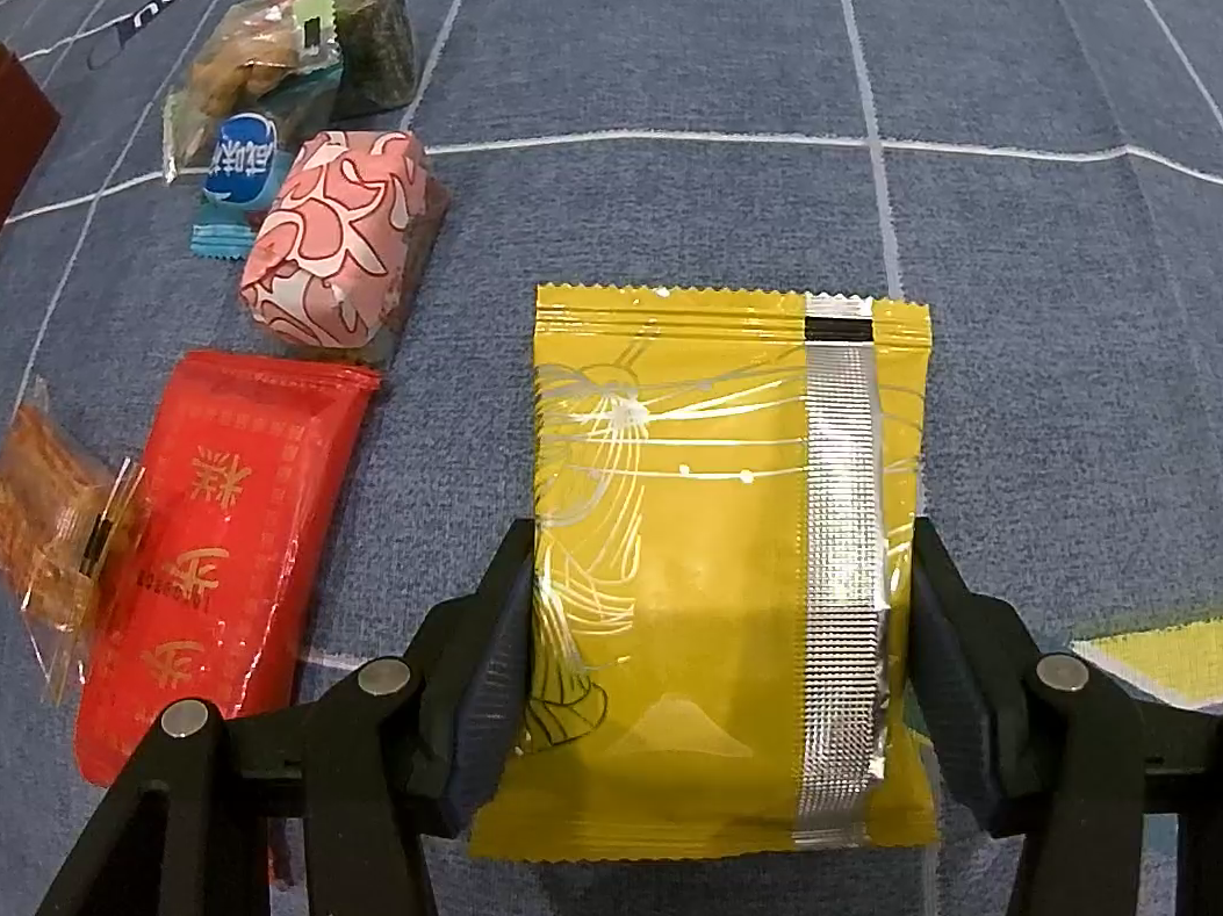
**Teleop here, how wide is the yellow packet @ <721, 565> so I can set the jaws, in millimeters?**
57 mm

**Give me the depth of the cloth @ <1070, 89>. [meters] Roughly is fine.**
0.18 m

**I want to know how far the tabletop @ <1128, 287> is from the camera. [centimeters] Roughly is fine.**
15 cm

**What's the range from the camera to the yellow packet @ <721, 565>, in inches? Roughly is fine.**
4 in

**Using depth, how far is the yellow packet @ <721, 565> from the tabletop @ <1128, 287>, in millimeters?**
118 mm

